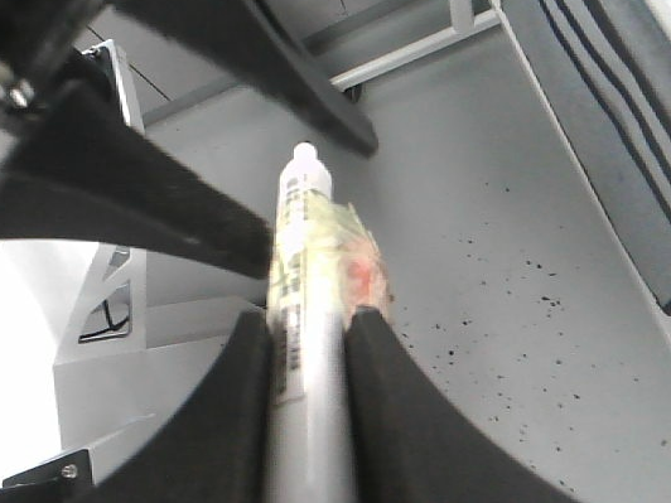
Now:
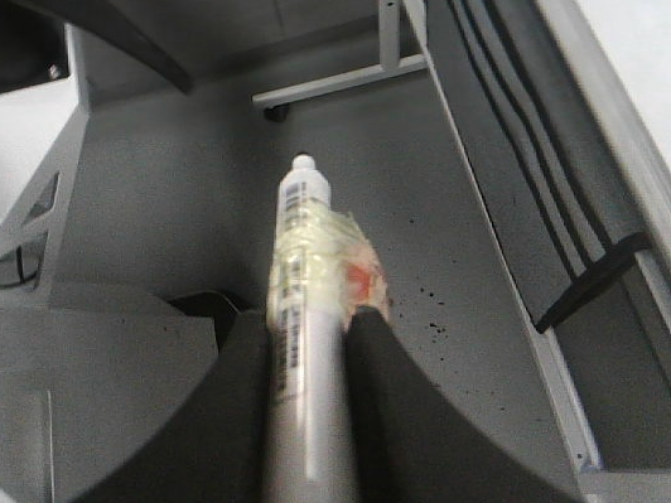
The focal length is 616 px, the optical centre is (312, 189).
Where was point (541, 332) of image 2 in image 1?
[670, 313]
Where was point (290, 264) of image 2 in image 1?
moved
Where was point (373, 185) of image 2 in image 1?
[461, 157]
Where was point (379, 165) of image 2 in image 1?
[464, 135]
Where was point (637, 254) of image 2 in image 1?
out of view
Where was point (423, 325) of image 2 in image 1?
[535, 300]
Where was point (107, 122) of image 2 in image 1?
[182, 132]
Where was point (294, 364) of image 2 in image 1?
moved
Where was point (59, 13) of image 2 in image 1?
moved
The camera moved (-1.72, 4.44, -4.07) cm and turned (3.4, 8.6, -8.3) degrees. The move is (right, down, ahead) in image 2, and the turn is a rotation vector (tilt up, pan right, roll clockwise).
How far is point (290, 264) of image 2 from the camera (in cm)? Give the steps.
In image 1: it moved, so can't triangulate
Estimated depth: about 13.3 cm
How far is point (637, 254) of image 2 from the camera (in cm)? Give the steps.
In image 1: out of view, so can't triangulate
Estimated depth: about 40.7 cm
